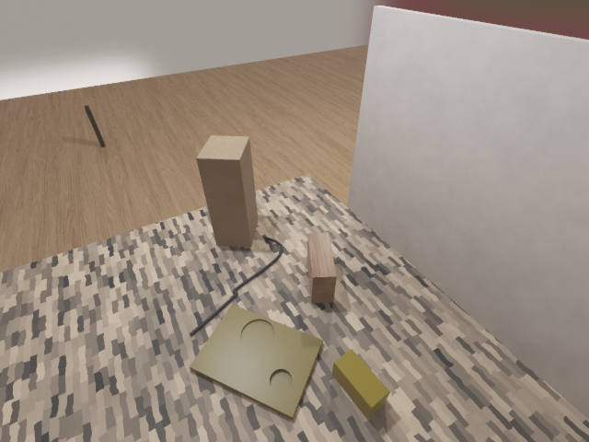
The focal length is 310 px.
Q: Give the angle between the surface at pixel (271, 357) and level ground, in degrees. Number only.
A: 0
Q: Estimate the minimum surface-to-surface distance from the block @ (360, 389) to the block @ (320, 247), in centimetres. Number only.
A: 10.6
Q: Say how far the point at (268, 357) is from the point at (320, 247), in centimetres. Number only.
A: 20.1
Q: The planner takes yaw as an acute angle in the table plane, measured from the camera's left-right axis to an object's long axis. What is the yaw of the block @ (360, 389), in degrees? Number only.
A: 54
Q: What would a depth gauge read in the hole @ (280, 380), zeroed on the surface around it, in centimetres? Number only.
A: 0.6
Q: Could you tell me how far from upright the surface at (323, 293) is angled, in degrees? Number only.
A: 0
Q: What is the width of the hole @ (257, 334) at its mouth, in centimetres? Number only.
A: 5.4
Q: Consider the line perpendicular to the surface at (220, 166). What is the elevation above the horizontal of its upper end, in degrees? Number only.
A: 0
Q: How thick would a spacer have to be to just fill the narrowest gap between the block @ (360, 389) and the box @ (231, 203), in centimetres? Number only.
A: 29.7
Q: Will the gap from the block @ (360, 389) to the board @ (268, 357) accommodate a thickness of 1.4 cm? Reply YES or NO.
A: YES
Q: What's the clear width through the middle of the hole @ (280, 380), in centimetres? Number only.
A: 3.2
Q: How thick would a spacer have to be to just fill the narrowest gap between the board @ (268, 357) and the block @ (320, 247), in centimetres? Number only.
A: 6.2
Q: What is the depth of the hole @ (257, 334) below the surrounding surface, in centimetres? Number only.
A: 0.4
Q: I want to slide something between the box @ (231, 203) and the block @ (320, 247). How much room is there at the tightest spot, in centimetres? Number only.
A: 12.1
